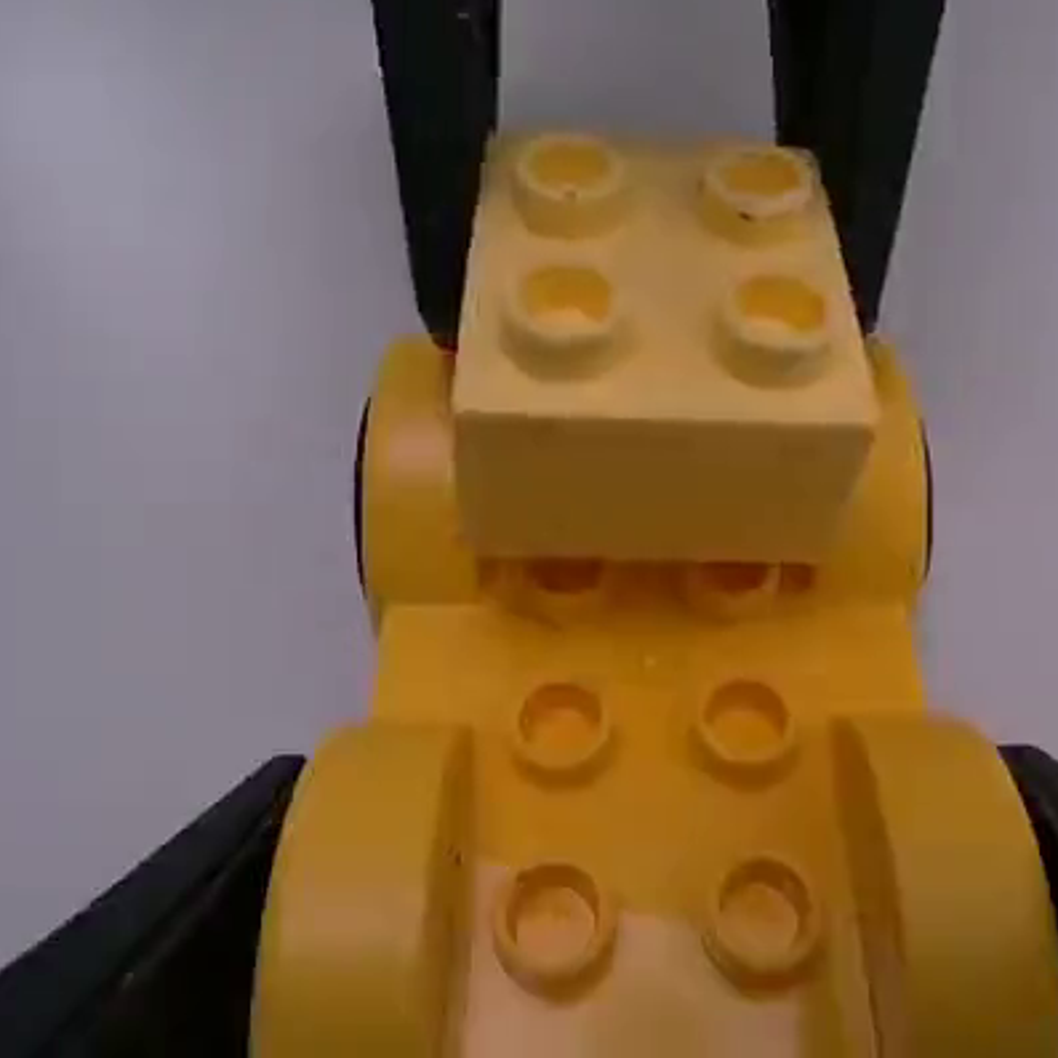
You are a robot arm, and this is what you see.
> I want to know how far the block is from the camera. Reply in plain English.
The depth is 8.1 centimetres.
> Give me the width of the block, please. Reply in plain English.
The block: about 3.2 centimetres.
